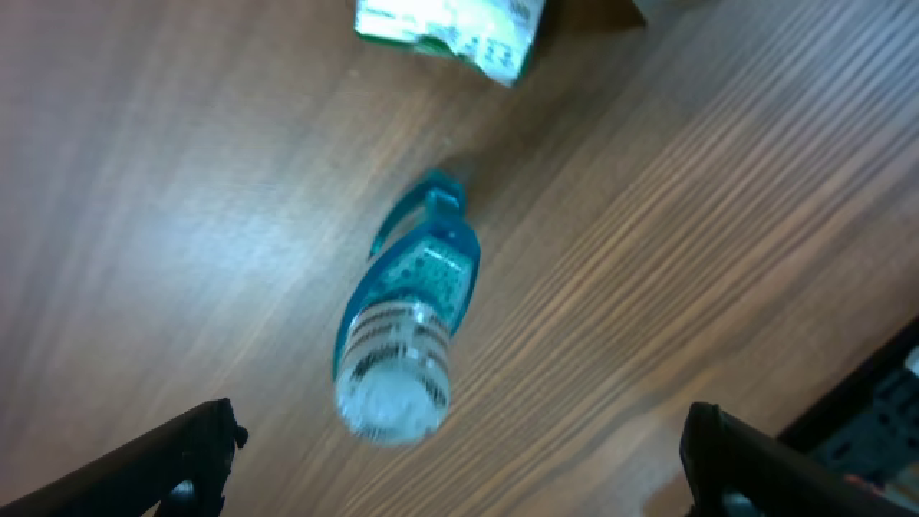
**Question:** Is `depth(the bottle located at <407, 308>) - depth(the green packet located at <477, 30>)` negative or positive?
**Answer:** negative

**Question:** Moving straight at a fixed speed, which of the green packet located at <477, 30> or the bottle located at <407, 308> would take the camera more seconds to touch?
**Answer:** the green packet

